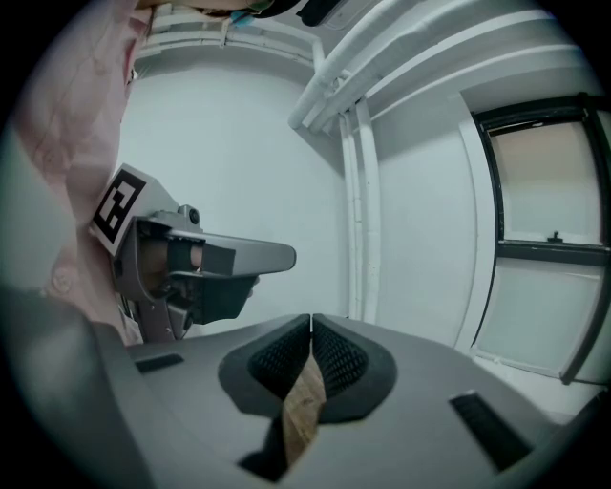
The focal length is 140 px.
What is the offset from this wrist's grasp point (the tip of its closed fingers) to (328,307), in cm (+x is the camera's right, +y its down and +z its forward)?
(18.6, 57.6, 121.2)

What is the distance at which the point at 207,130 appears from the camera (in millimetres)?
803

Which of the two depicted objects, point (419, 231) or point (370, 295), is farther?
point (370, 295)

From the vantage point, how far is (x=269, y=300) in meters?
1.070

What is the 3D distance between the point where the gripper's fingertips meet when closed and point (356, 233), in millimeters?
932

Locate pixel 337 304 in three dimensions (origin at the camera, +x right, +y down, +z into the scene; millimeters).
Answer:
(271, 622, 1364)

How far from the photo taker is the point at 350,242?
1.023 meters

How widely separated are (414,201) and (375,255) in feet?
1.410

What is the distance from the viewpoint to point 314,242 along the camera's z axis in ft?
3.981

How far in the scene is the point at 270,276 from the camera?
1068 mm

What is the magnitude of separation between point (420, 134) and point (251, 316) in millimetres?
1742

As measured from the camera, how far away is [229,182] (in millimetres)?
918

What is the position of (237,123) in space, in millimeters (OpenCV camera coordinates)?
(-588, -953, 890)

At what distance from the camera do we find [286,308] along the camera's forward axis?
1.134 metres

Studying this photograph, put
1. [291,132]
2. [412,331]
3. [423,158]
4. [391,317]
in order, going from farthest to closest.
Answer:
[291,132], [391,317], [412,331], [423,158]

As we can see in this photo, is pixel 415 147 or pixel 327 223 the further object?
pixel 327 223

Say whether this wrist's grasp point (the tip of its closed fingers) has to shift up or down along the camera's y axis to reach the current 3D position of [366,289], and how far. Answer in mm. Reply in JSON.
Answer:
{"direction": "down", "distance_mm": 273}

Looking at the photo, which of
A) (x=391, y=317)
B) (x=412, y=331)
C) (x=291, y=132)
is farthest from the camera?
(x=291, y=132)

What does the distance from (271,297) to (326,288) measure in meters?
0.499

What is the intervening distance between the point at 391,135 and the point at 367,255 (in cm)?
88.8

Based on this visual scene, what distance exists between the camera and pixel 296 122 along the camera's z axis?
1.023 metres

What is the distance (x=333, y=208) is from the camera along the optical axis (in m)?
1.282

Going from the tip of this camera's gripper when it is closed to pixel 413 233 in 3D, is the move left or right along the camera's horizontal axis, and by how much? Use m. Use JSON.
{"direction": "right", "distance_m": 0.666}

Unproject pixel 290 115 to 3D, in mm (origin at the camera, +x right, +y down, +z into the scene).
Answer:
(-170, -1094, 997)

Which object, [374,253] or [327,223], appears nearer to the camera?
[374,253]

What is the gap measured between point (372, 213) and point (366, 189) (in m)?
0.161

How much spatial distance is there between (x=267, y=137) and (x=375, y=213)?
1.032 m
